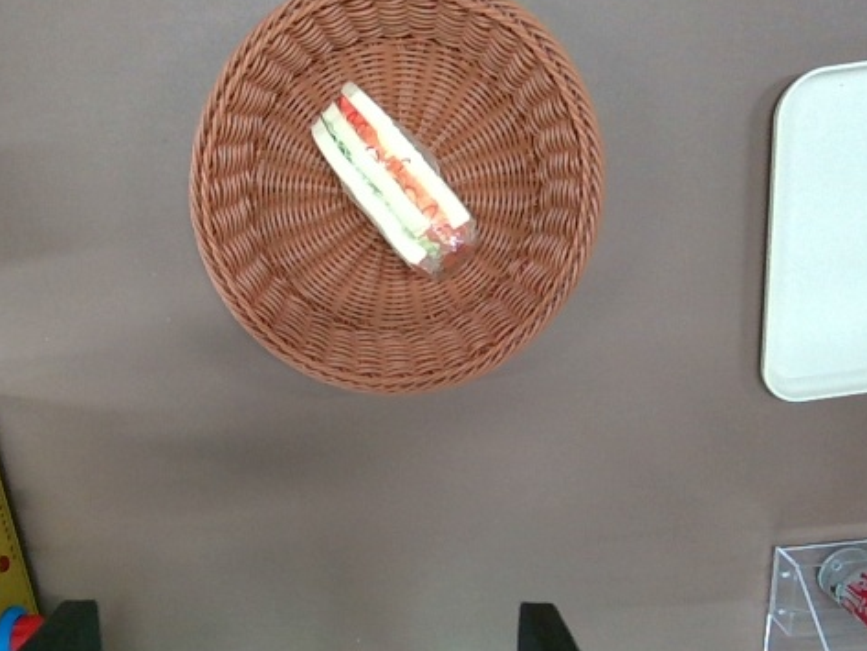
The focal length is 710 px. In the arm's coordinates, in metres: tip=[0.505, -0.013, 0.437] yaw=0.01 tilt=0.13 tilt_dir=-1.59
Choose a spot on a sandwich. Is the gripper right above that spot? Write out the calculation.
Sandwich: pixel (389, 178)
Spot straight below the gripper: (350, 293)
Offset right in the picture ≈ 0.029 m
Offset up in the picture ≈ 0.090 m
Picture right, in the arm's axes = (cos(yaw), sin(yaw)) = (cos(0.01), sin(0.01)) = (1.000, 0.010)
Picture up, in the arm's axes = (-sin(yaw), cos(yaw)) = (-0.010, 1.000)
Move = offset right * picture right + offset up * picture up = 0.029 * (1.000, 0.010) + 0.090 * (-0.010, 1.000) = (0.028, 0.090) m
Target = tip + move = (0.505, -0.013) + (0.028, 0.090) = (0.533, 0.077) m
Distance to move = sqrt(0.028^2 + 0.090^2) = 0.094 m
Lined up (within 0.02 m)? 0.094 >= 0.02, so no
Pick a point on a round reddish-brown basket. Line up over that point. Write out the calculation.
Round reddish-brown basket: pixel (272, 286)
Spot straight below the gripper: (350, 293)
Offset right in the picture ≈ -0.061 m
Offset up in the picture ≈ 0.008 m
Picture right, in the arm's axes = (cos(yaw), sin(yaw)) = (cos(0.01), sin(0.01)) = (1.000, 0.010)
Picture up, in the arm's axes = (-sin(yaw), cos(yaw)) = (-0.010, 1.000)
Move = offset right * picture right + offset up * picture up = -0.061 * (1.000, 0.010) + 0.008 * (-0.010, 1.000) = (-0.061, 0.007) m
Target = tip + move = (0.505, -0.013) + (-0.061, 0.007) = (0.444, -0.006) m
Distance to move = sqrt((-0.061)^2 + 0.007^2) = 0.061 m
Lined up already (within 0.02 m)? 0.061 >= 0.02, so no
